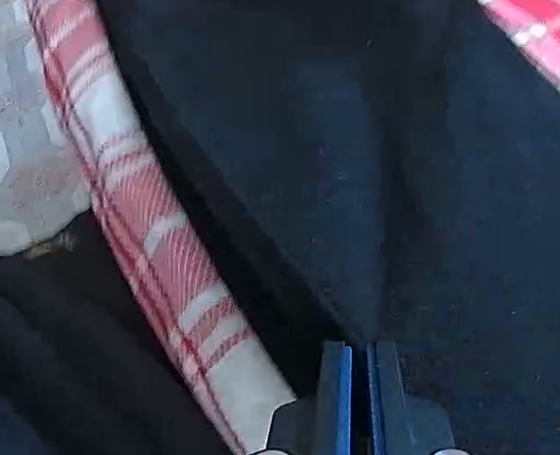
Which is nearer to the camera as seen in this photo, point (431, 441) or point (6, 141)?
point (431, 441)

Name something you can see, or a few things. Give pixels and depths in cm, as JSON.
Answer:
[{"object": "pants", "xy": [476, 208], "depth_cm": 17.7}]

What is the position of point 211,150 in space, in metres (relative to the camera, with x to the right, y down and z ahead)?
(-0.026, -0.028, 0.197)

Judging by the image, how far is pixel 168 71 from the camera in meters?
0.229

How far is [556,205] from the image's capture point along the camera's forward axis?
17.7 centimetres

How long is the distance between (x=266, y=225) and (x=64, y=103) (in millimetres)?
182

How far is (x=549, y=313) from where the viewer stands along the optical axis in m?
0.155

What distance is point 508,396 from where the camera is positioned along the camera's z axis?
143mm

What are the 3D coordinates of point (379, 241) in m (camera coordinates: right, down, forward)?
(0.032, 0.005, 0.172)

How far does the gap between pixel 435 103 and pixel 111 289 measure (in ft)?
0.552

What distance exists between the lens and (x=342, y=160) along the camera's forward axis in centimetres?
19.1

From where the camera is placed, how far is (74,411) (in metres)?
0.203

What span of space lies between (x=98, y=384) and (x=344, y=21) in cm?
19.5

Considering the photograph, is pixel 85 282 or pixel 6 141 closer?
pixel 85 282

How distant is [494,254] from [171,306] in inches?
5.01

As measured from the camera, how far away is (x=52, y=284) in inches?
9.77

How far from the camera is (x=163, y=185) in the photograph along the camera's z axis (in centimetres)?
23.6

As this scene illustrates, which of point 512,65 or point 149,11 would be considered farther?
point 149,11
